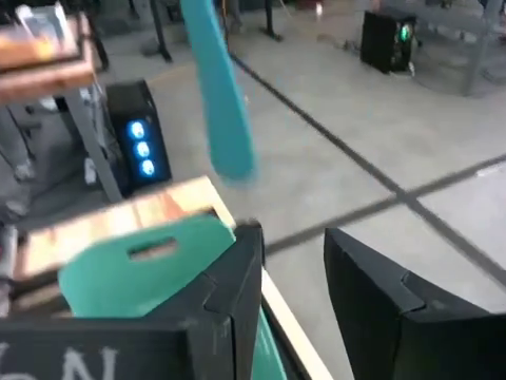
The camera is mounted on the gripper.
The left/right gap between the gripper fingers and the teal bin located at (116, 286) measures 19.4 centimetres to the left.
The gripper's remaining advance to be level with the teal bin is 24.8 centimetres.
From the wrist cam's viewpoint, getting the tool on the teal bin means going down.
